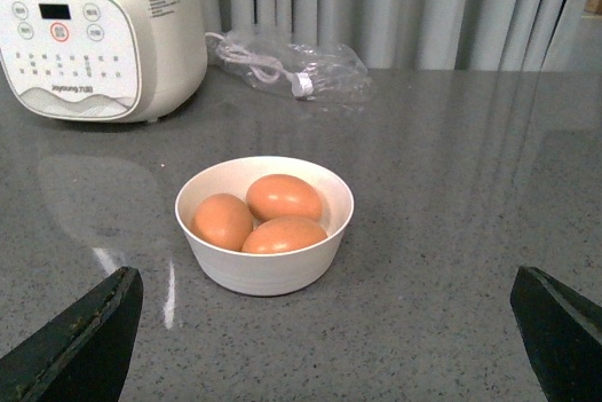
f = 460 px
Any idea how wide the bowl is? [millimeters] Roughly is fine.
=> About 108 millimetres.
Please tell me the depth of the bowl as seen from the camera. [millimeters] Roughly is fine.
=> About 270 millimetres.
Depth to the brown egg near (286, 234), please. [millimeters] Roughly is fine.
=> About 278 millimetres.
Can you estimate how long the brown egg near (286, 234) is? [millimeters] Roughly is fine.
=> About 49 millimetres.
